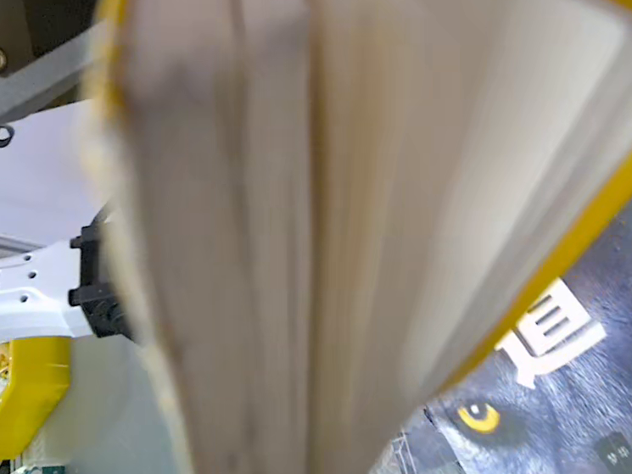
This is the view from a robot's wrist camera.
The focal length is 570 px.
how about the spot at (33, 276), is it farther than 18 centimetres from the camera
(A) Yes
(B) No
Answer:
A
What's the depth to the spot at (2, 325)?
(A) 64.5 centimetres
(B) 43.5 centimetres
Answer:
B
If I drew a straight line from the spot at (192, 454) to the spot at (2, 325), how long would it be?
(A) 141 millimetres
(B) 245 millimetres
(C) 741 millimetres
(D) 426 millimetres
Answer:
D
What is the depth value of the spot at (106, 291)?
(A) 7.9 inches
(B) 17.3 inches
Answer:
B
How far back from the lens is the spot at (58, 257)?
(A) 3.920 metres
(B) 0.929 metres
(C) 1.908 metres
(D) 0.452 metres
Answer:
D
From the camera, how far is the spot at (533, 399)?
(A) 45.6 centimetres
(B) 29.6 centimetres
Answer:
B
